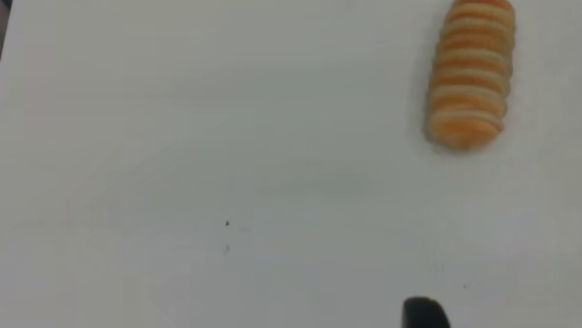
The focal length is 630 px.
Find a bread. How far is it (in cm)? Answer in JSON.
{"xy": [470, 83], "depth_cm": 50.7}
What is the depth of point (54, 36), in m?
0.581
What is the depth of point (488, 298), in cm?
47.5
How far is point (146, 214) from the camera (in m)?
0.510
